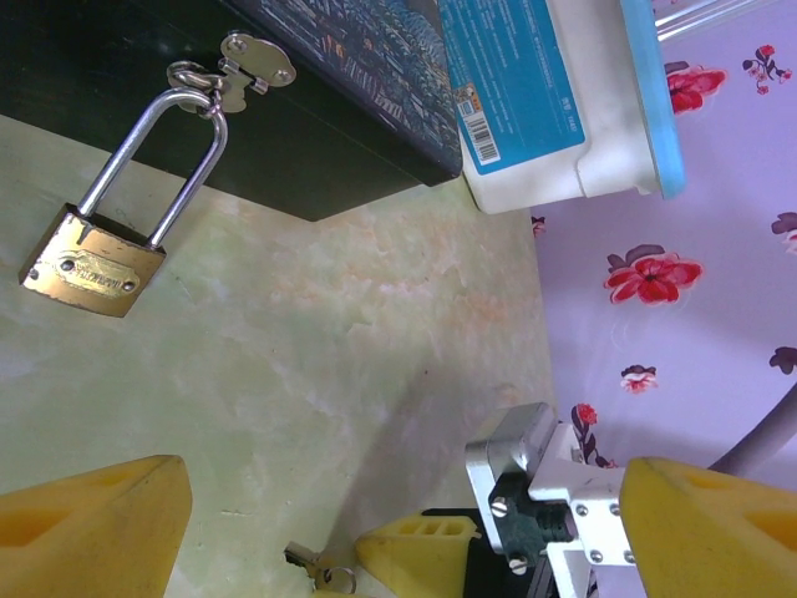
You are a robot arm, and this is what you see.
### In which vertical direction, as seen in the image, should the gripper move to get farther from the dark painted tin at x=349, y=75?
down

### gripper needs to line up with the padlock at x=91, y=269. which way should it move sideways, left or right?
left

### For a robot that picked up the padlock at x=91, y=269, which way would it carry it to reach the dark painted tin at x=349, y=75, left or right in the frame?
right

